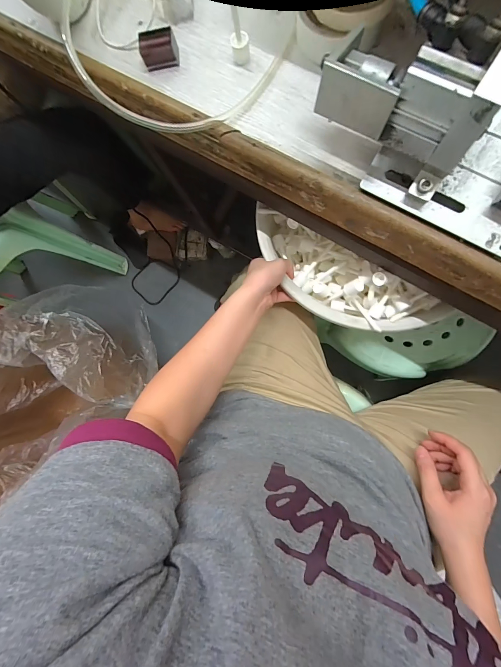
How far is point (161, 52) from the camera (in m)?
0.319
